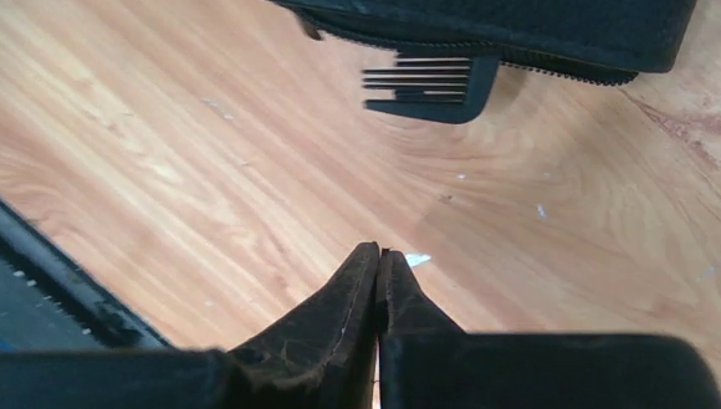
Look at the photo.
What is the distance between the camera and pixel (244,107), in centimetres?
Pixel (244,107) sits about 17.9 cm away.
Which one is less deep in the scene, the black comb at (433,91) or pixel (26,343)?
the black comb at (433,91)
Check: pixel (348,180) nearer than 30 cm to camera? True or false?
True
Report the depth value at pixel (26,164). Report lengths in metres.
Approximately 0.241 m.
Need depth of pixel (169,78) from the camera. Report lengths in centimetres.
18.8 cm from the camera.
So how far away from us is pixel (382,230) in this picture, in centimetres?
Maybe 17.4 cm.
